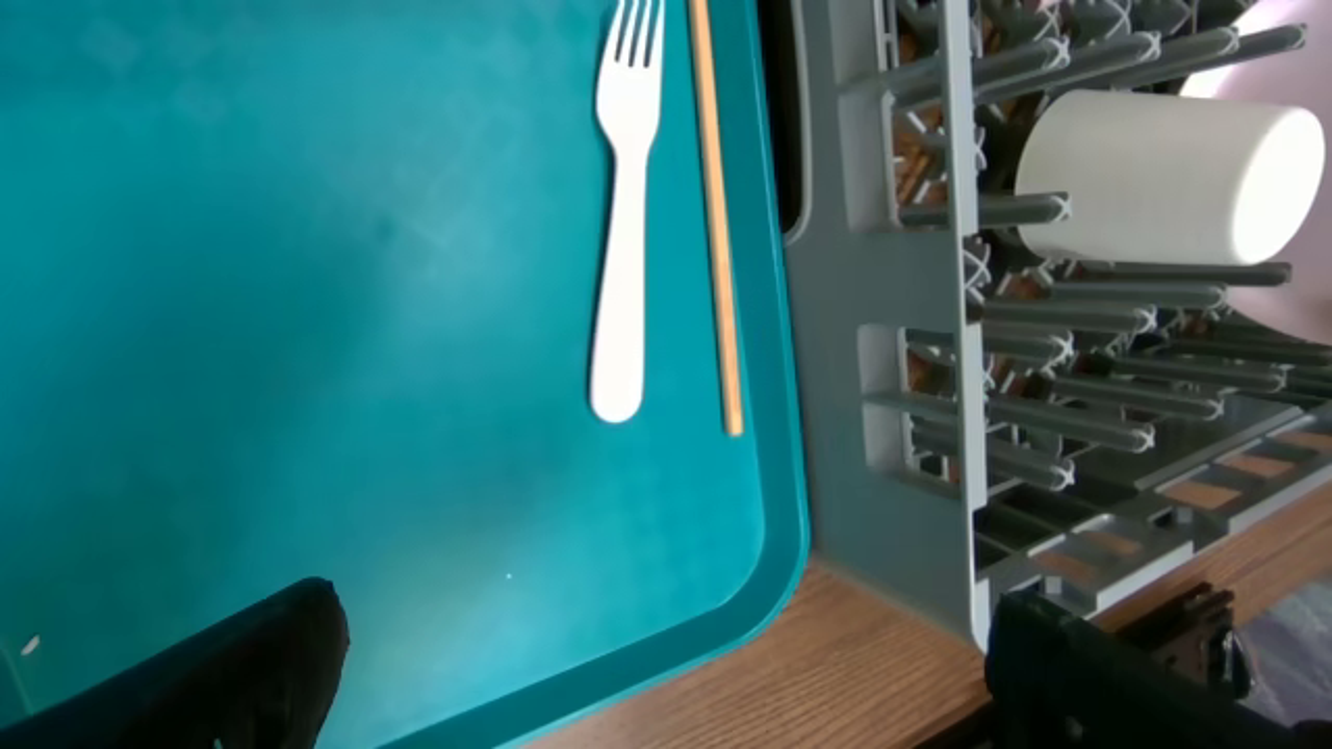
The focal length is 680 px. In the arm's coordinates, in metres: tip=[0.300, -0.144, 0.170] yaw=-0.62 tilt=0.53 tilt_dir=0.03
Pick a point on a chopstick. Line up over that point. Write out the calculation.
Chopstick: pixel (712, 209)
Where the gripper would land: (464, 402)
Offset right in the picture ≈ 0.100 m
Offset up in the picture ≈ 0.075 m
Picture right, in the arm's axes = (cos(yaw), sin(yaw)) = (cos(-0.62), sin(-0.62)) = (0.814, -0.581)
Picture up, in the arm's axes = (-sin(yaw), cos(yaw)) = (0.581, 0.814)
Move = offset right × picture right + offset up × picture up = 0.100 × (0.814, -0.581) + 0.075 × (0.581, 0.814) = (0.125, 0.003) m
Target = tip + move = (0.300, -0.144) + (0.125, 0.003) = (0.425, -0.141) m
Distance to move = √(0.125² + 0.003²) = 0.125 m
Lined up before the move (within 0.02 m)? 0.125 ≥ 0.02, so no
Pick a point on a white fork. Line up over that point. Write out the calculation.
White fork: pixel (621, 209)
Where the gripper would land: (464, 402)
Offset right in the picture ≈ 0.060 m
Offset up in the picture ≈ 0.073 m
Picture right, in the arm's axes = (cos(yaw), sin(yaw)) = (cos(-0.62), sin(-0.62)) = (0.814, -0.581)
Picture up, in the arm's axes = (-sin(yaw), cos(yaw)) = (0.581, 0.814)
Move = offset right × picture right + offset up × picture up = 0.060 × (0.814, -0.581) + 0.073 × (0.581, 0.814) = (0.091, 0.025) m
Target = tip + move = (0.300, -0.144) + (0.091, 0.025) = (0.391, -0.119) m
Distance to move = √(0.091² + 0.025²) = 0.094 m
Lined up before the move (within 0.02 m)? 0.094 ≥ 0.02, so no
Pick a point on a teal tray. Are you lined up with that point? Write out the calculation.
Teal tray: pixel (313, 313)
Where the gripper would land: (464, 402)
Offset right in the picture ≈ -0.049 m
Offset up in the picture ≈ 0.034 m
Picture right, in the arm's axes = (cos(yaw), sin(yaw)) = (cos(-0.62), sin(-0.62)) = (0.814, -0.581)
Picture up, in the arm's axes = (-sin(yaw), cos(yaw)) = (0.581, 0.814)
Move = offset right × picture right + offset up × picture up = -0.049 × (0.814, -0.581) + 0.034 × (0.581, 0.814) = (-0.020, 0.056) m
Target = tip + move = (0.300, -0.144) + (-0.020, 0.056) = (0.280, -0.088) m
Distance to move = √((-0.020)² + 0.056²) = 0.059 m
Lined up (within 0.02 m)? 0.059 ≥ 0.02, so no
